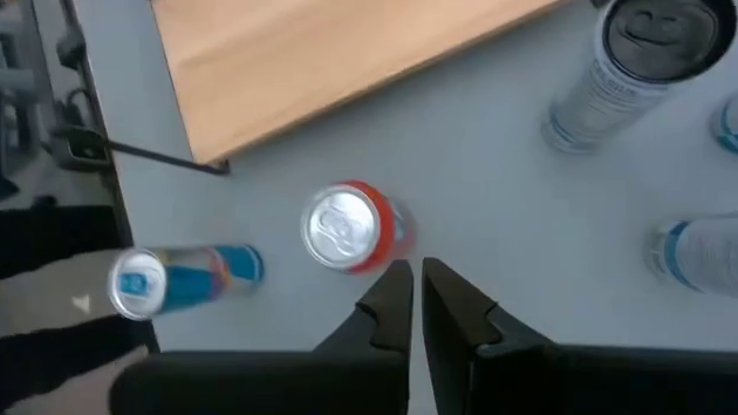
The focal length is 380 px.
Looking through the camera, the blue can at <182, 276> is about 0.287 meters away.
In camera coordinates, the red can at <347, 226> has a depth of 0.248 meters.
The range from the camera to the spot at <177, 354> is 0.035 meters.
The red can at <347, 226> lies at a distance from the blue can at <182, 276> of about 0.140 meters.
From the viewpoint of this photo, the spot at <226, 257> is 0.344 meters away.
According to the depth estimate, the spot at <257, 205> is 0.405 meters from the camera.
